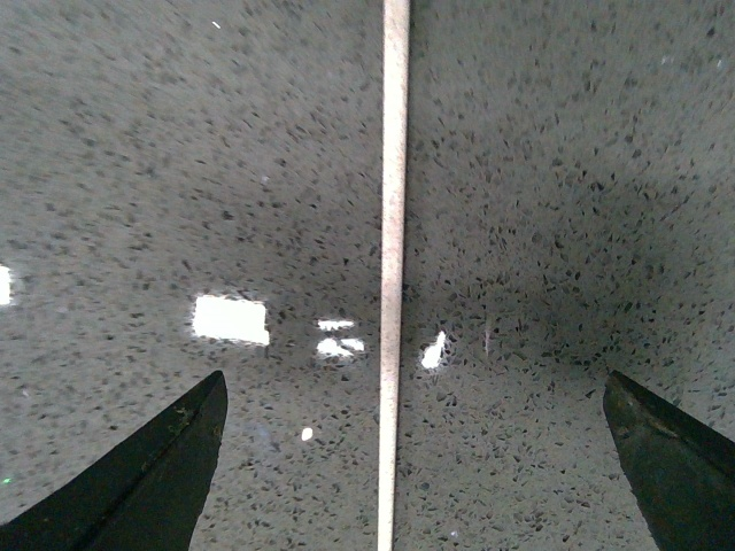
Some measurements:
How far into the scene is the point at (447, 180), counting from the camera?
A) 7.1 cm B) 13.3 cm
B

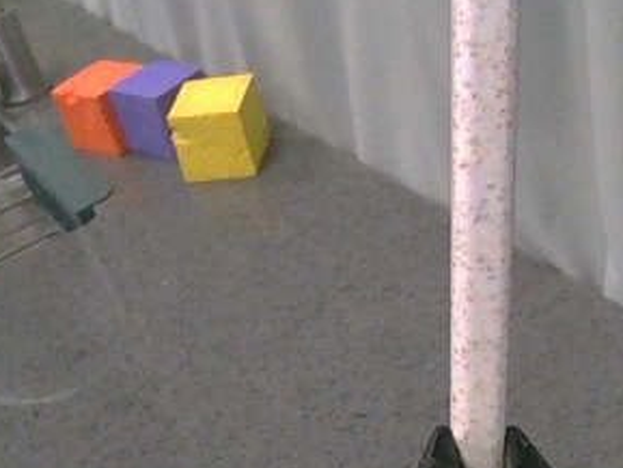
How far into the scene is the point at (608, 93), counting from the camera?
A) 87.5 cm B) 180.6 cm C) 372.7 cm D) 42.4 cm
D

